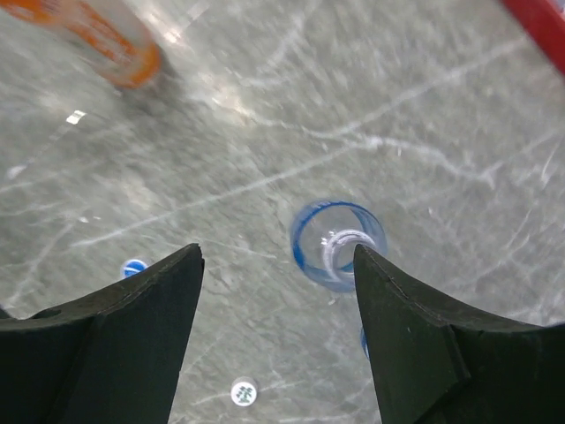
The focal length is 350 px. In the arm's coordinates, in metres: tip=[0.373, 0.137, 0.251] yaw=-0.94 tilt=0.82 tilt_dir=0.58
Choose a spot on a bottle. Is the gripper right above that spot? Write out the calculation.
Bottle: at (109, 37)
Where the gripper would land: (274, 215)
Gap right in the picture: about -0.131 m
Gap up in the picture: about 0.148 m
Picture right, in the arm's axes = (cos(yaw), sin(yaw)) = (cos(-0.94), sin(-0.94)) = (0.590, -0.808)
Picture up, in the arm's axes = (-sin(yaw), cos(yaw)) = (0.808, 0.590)
Move = gap right * picture right + gap up * picture up = -0.131 * (0.590, -0.808) + 0.148 * (0.808, 0.590) = (0.042, 0.193) m
Goal = tip + move = (0.373, 0.137) + (0.042, 0.193) = (0.415, 0.330) m
Distance to move = sqrt(0.042^2 + 0.193^2) = 0.198 m
Lined up (within 0.02 m)? 0.198 >= 0.02, so no
